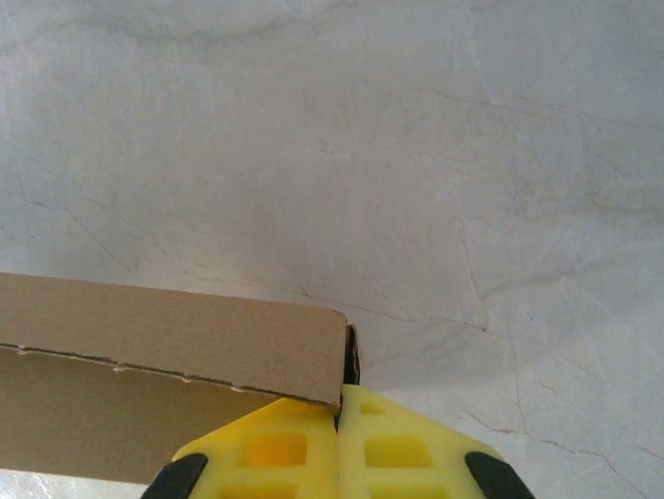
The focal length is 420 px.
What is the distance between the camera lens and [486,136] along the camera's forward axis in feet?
0.70

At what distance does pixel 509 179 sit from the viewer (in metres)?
0.21

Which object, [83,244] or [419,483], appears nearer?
[419,483]

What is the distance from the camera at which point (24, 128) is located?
27.0cm

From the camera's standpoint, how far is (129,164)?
255mm

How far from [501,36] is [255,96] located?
0.438 feet

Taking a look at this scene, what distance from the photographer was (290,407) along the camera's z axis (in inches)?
3.14

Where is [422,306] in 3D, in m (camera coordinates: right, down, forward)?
(0.048, 0.030, 0.221)

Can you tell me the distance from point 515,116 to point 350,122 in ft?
0.28

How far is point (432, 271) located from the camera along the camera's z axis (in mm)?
220

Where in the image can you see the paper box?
[154,324]

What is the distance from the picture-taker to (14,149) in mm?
272

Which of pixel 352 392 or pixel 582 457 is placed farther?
pixel 582 457

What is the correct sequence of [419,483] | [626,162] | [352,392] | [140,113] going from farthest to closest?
[140,113] → [626,162] → [352,392] → [419,483]

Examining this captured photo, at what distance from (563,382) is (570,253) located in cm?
6.5

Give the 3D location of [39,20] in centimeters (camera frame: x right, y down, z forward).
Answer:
(-18.8, -14.7, 26.5)

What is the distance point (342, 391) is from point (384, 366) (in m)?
0.15

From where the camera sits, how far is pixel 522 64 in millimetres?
208
